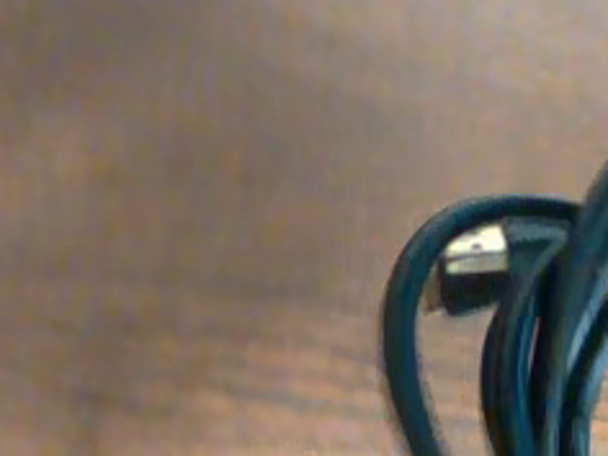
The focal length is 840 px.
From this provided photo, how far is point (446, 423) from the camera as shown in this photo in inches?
13.17

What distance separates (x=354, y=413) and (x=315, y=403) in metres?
0.017

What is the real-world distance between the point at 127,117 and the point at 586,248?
8.30 inches

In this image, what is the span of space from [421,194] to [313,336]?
0.086 metres

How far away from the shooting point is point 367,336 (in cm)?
32.9

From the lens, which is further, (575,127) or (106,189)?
(575,127)

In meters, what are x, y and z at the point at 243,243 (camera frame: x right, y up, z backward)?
(-0.021, -0.006, -0.314)

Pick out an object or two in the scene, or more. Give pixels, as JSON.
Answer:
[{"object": "metal-tipped plug", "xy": [475, 264]}]

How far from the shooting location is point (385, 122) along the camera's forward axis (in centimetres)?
36.4

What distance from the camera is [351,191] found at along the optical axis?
0.345 meters

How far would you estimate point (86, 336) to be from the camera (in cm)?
27.8

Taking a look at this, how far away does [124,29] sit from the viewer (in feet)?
1.041

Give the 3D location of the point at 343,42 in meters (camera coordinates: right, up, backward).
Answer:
(0.018, 0.079, -0.366)

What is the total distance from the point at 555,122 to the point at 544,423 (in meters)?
0.320

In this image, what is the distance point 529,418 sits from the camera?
12.6cm

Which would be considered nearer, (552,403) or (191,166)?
(552,403)

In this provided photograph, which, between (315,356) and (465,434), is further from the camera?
(465,434)

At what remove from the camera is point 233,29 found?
340mm
